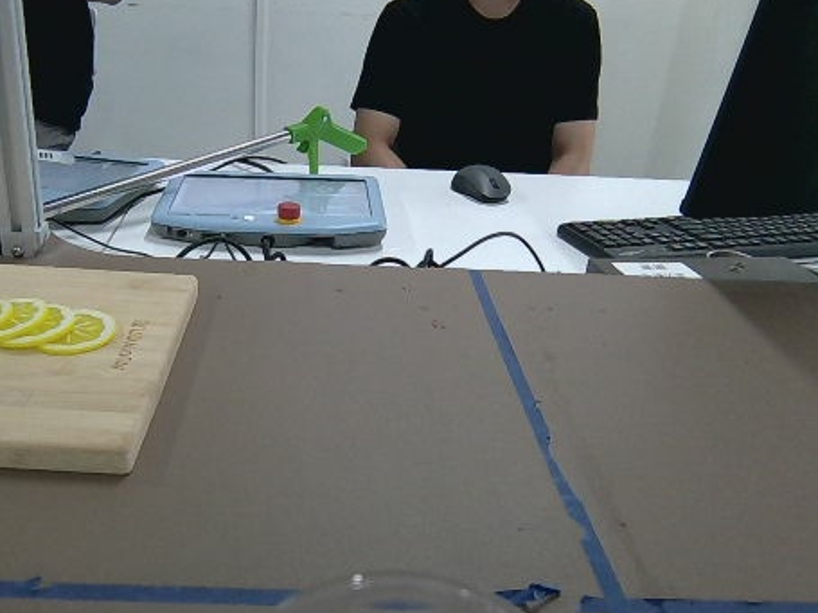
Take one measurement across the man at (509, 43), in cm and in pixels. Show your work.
True span ≈ 44.0 cm
Edge pixels: (373, 37), (600, 47)
Span in pixels = √((600 - 373)² + (47 - 37)²) = 227 px
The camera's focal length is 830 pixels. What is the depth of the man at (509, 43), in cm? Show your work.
Depth = focal length · true span / span in pixels = 830 · 44.0 / 227 = 160.9 cm
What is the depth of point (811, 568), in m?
0.408
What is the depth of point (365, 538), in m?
0.412
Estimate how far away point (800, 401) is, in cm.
55.5
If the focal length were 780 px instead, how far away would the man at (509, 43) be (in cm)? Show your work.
Depth = focal length · true span / span in pixels = 780 · 44.0 / 227 = 151.2 cm
